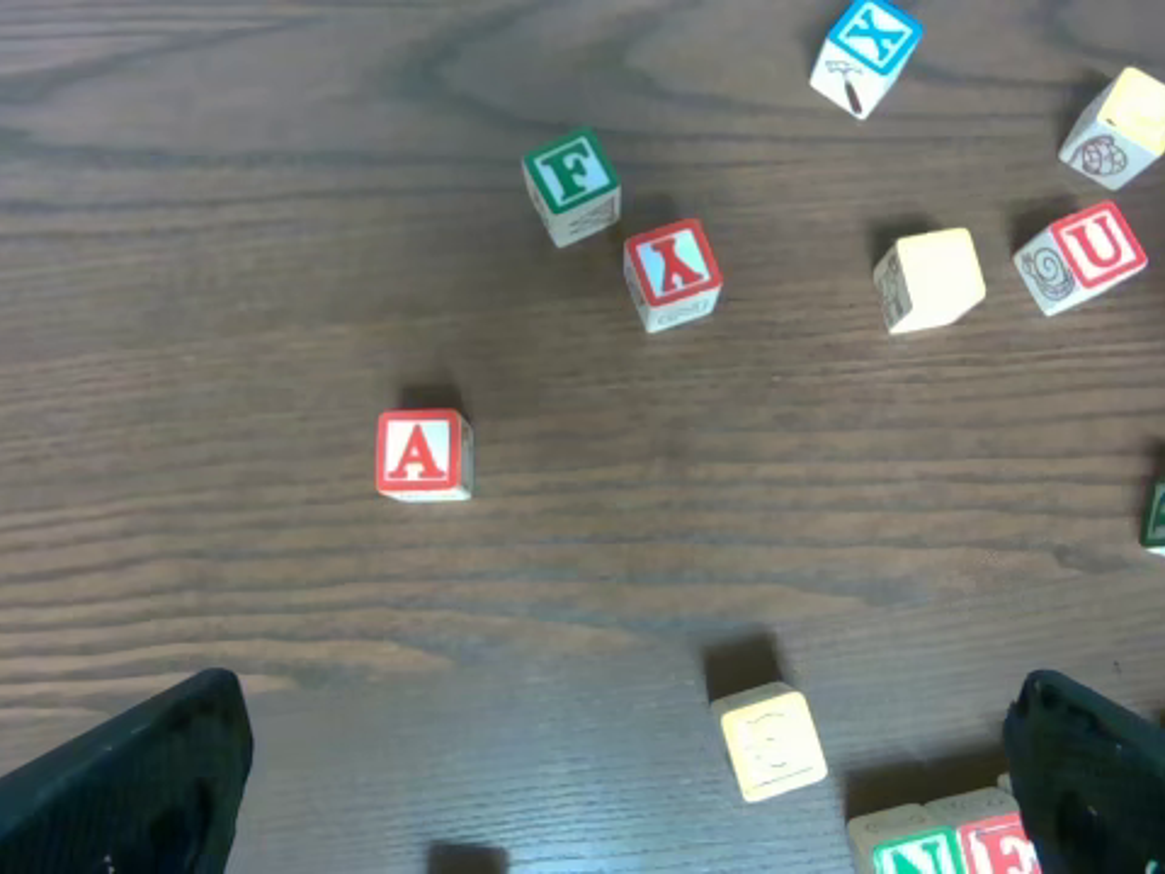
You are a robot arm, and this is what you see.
If I push the yellow-faced cube located at [765, 714] from its right side, will it move away from the centre or toward the centre of the photo?
toward the centre
Which would a vertical shutter slit moving right-to-left across the frame expose first, the yellow-faced cube located at [765, 714] or the green-lettered cube located at [571, 173]?
the yellow-faced cube
